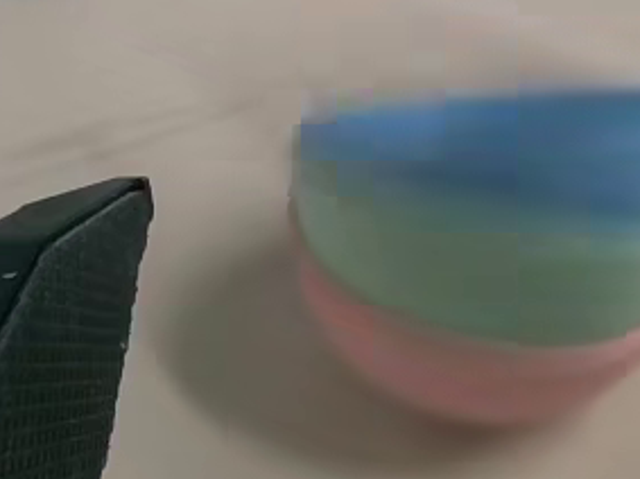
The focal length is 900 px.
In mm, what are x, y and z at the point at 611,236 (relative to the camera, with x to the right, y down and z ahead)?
(73, -1, 222)

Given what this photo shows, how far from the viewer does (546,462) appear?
0.281 metres

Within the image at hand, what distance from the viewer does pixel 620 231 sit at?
0.221 m

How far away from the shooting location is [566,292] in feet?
0.748

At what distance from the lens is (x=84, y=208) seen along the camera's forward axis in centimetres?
8.8

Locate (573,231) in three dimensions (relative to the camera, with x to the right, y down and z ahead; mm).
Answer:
(63, -2, 220)

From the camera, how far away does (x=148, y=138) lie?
42.7 cm

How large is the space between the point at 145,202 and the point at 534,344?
0.156 m

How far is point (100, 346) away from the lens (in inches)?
3.50

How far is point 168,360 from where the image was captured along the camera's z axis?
310mm

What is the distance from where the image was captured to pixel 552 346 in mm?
237

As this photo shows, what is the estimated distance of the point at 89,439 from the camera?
86 millimetres

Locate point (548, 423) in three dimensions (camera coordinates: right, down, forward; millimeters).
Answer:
(74, 59, 292)
